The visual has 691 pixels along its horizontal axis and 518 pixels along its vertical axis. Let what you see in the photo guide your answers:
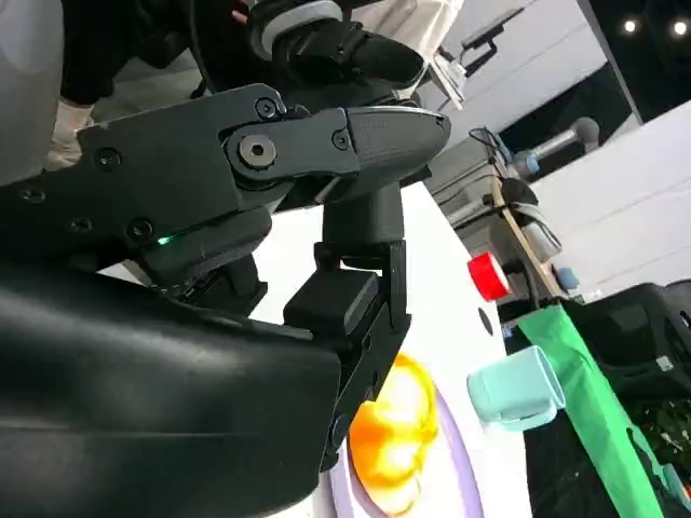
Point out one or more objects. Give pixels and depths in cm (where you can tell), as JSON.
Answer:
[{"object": "mug", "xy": [517, 394]}, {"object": "bread", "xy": [396, 431], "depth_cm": 26.8}]

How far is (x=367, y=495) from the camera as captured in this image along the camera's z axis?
9.96 inches

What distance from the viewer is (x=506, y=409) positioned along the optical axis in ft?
1.549

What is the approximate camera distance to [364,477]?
0.253 m

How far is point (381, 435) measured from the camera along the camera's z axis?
26.2 centimetres
